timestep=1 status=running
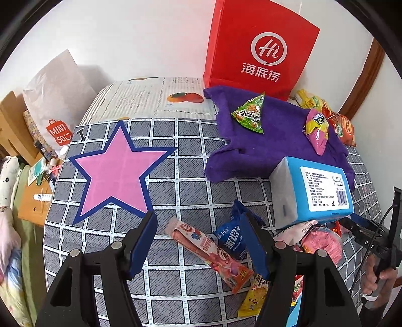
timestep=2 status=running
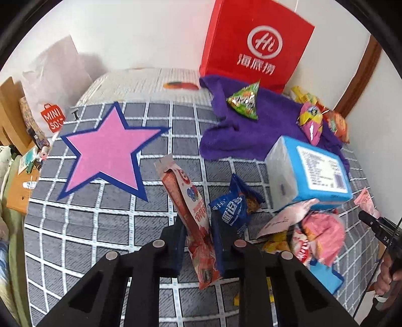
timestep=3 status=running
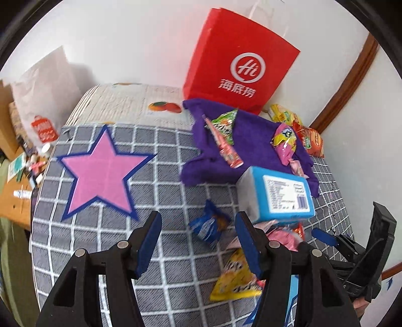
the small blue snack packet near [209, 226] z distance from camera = 20.6 centimetres
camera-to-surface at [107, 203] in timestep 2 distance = 15.2 centimetres
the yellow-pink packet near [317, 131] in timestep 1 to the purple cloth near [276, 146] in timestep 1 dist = 13.2 centimetres
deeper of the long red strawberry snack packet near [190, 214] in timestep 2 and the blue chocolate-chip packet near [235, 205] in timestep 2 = The blue chocolate-chip packet
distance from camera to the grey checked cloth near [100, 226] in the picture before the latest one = 13.6 centimetres
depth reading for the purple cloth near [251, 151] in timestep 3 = 34.9 centimetres
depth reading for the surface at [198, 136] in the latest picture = 27.7 centimetres
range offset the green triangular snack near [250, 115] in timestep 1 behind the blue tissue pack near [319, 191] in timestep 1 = 9.6 centimetres
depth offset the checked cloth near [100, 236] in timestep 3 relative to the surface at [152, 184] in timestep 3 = -7.0 centimetres
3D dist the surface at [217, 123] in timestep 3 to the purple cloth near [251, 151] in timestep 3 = 10.7 centimetres
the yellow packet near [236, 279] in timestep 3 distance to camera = 15.4 centimetres
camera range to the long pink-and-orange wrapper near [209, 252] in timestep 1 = 14.3 centimetres
